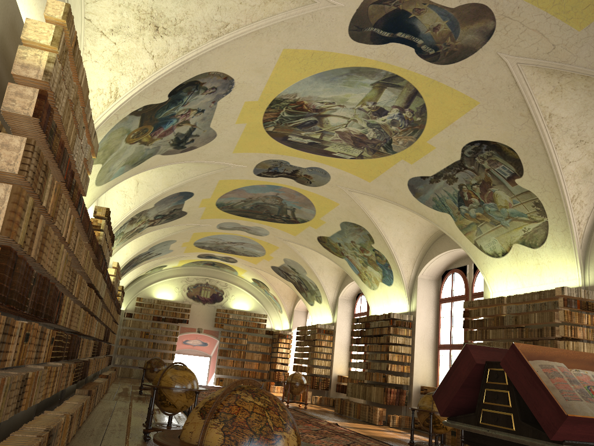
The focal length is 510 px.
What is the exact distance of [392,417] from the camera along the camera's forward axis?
17074 mm

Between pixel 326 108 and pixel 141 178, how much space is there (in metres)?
6.56

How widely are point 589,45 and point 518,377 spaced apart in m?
6.51

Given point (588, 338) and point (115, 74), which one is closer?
point (115, 74)

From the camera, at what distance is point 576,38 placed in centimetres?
833

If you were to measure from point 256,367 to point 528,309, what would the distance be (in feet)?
78.2

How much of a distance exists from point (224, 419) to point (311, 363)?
74.8ft

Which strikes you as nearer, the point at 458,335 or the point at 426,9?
the point at 426,9

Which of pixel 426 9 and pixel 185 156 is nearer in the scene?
pixel 426 9

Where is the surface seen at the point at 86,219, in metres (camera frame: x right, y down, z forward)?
(-3.65, -0.24, 8.91)

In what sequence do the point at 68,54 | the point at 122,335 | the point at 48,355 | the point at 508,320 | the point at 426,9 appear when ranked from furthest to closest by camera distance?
the point at 122,335, the point at 508,320, the point at 426,9, the point at 48,355, the point at 68,54

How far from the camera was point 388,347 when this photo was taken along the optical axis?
1797 cm

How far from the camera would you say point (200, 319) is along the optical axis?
33.7m

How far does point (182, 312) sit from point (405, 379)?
18.7 meters

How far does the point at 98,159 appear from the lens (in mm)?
10164

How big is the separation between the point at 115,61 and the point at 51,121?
146 inches

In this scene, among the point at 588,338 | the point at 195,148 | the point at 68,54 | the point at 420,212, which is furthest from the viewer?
the point at 420,212

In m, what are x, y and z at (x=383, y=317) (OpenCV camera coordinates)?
(3.16, 3.10, 18.85)

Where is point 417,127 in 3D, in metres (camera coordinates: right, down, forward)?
(2.85, -2.49, 12.11)

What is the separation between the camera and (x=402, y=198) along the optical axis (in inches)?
611

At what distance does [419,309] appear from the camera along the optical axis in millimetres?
18582

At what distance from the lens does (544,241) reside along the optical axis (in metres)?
12.3

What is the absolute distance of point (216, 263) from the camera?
32975 mm
